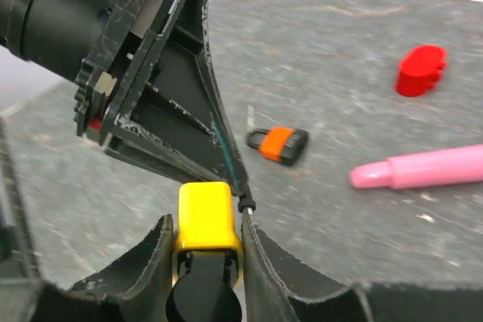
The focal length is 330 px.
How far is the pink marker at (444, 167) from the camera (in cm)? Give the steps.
True size ≈ 3.2 cm
Edge pixels: (443, 150), (446, 184)
Apparent size = sqrt((446 - 443)^2 + (184 - 150)^2) = 34 px
Distance from the camera = focal length * true size / apparent size = 330 * 3.2 / 34 = 31.1 cm
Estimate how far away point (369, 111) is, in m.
0.401
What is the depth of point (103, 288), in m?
0.070
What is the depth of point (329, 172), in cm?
36.1
